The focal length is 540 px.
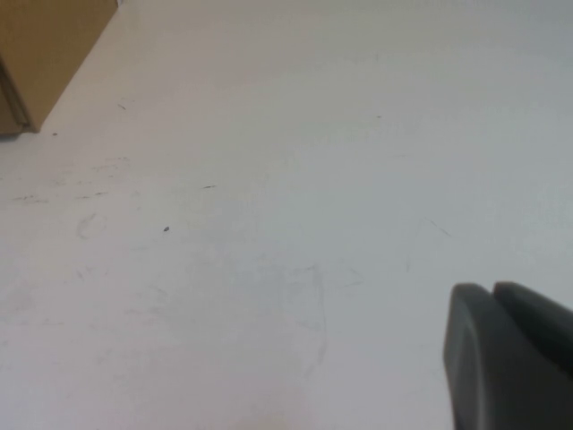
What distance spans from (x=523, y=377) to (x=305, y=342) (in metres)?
0.192

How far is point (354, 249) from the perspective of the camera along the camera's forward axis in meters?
0.314

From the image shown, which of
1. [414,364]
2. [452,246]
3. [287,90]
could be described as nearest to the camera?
[414,364]

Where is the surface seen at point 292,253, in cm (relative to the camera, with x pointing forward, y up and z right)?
(31.8, -1.9, 0.8)

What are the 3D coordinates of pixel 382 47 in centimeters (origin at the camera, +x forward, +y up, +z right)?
(51.1, 16.3, 9.7)

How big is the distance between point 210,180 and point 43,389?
0.174m

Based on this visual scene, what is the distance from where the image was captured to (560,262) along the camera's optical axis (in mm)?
288

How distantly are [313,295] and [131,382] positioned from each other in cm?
10.2

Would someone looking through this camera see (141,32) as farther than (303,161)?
Yes

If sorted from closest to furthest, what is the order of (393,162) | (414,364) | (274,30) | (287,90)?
(414,364) → (393,162) → (287,90) → (274,30)

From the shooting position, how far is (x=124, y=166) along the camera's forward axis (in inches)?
16.14

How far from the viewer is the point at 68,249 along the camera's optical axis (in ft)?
1.130

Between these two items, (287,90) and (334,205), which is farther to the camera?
(287,90)

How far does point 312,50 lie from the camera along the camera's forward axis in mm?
524

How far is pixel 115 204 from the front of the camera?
1.229 ft

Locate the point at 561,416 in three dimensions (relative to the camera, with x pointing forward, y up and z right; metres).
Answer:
(0.072, -0.026, 0.037)

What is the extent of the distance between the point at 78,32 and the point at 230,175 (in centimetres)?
28.7

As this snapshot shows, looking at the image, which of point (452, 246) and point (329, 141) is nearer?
point (452, 246)

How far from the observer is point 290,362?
261mm

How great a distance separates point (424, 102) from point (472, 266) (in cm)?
17.8

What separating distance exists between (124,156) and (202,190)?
0.087 metres

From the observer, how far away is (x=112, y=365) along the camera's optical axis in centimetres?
27.3

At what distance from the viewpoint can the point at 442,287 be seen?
0.285 m
